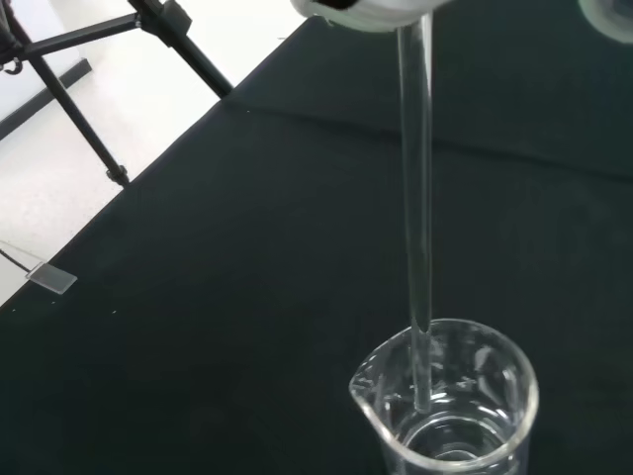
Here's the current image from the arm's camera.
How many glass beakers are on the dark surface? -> There is one glass beaker.
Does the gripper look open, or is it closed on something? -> Closed on a clear rod
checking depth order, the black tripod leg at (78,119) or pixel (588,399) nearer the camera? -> pixel (588,399)
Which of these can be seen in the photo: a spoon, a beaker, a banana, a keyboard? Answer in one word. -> Beaker
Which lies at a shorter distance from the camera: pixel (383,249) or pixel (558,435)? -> pixel (558,435)
